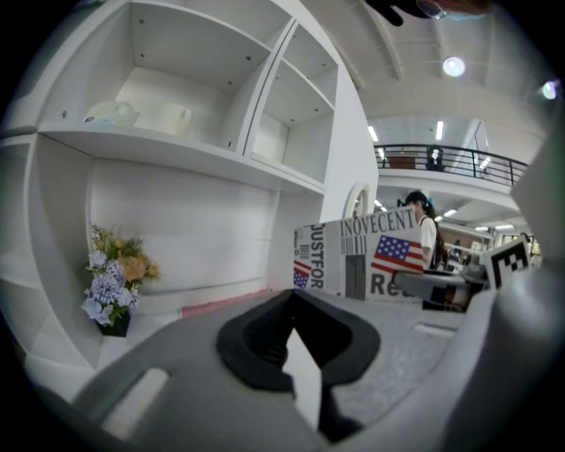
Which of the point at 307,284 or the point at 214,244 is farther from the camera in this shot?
the point at 214,244

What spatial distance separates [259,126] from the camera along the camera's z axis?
0.456 meters

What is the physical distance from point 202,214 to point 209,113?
34.6 centimetres

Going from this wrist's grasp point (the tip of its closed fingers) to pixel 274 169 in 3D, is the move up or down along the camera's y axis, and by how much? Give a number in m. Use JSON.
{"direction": "up", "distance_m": 0.176}

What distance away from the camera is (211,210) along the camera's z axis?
1.379 ft

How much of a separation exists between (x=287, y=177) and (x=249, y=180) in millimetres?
164

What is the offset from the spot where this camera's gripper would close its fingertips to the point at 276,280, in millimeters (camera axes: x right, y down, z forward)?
(-49, 200, 467)

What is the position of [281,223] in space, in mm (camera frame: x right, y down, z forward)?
(-20, -3, 574)

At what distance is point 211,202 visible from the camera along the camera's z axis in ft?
1.362

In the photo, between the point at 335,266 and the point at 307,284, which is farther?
the point at 307,284

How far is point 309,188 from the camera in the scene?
373 millimetres

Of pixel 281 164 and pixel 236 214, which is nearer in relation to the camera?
pixel 281 164

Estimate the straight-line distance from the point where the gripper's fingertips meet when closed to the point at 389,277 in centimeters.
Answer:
16.4

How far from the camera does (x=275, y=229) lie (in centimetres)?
59.7

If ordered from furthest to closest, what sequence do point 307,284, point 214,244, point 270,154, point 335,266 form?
point 270,154
point 214,244
point 307,284
point 335,266

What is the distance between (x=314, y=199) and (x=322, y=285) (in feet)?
0.961

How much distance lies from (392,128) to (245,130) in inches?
187.56

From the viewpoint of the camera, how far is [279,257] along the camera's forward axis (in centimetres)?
57.1

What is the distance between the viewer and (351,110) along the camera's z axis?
0.910 metres

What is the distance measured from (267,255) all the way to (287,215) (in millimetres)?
222

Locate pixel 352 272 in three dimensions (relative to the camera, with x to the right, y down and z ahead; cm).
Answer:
(11.6, 8.3, 21.0)

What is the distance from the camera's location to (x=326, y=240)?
0.848 feet

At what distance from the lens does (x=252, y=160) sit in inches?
9.59

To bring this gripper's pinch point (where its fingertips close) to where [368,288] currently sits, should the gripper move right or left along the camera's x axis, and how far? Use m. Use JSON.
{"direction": "right", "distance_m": 0.127}

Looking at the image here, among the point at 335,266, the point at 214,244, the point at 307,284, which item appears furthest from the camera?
the point at 214,244

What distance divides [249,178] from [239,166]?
0.125 m

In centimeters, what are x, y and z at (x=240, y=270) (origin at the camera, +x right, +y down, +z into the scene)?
(-19.5, 19.9, 54.2)
